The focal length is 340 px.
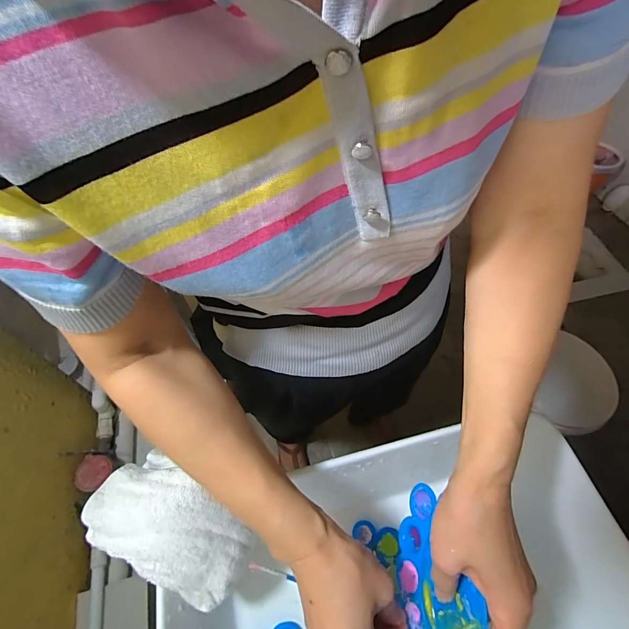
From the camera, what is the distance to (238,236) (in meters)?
0.199

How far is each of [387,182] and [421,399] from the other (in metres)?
1.012

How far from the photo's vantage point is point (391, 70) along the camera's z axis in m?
0.159

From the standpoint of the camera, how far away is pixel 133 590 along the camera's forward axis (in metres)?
0.771

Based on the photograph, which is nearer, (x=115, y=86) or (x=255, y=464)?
(x=115, y=86)

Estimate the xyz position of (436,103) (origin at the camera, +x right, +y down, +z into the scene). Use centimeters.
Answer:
(6.3, -10.9, 17.4)

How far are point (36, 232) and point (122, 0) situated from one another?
10.8 cm

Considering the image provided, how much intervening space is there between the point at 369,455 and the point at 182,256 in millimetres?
310

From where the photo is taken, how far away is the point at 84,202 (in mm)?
160

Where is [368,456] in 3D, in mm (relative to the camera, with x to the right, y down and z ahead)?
(63, 164, 390)

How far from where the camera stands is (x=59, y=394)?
2.668 feet

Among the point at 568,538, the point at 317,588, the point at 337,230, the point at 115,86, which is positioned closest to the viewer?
the point at 115,86

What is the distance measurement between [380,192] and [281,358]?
208 millimetres

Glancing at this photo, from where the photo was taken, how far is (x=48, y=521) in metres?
0.704

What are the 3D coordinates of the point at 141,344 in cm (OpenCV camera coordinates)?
(-13.4, 2.3, 26.2)

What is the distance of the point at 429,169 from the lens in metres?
0.200

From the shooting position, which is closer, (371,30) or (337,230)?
(371,30)

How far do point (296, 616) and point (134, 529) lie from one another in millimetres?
226

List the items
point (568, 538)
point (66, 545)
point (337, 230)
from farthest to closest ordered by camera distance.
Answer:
point (66, 545) > point (568, 538) > point (337, 230)

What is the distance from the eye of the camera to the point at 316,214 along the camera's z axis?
0.687 feet

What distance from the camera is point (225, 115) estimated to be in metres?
0.160

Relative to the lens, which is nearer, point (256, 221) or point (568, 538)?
point (256, 221)

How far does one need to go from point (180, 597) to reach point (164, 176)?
379mm
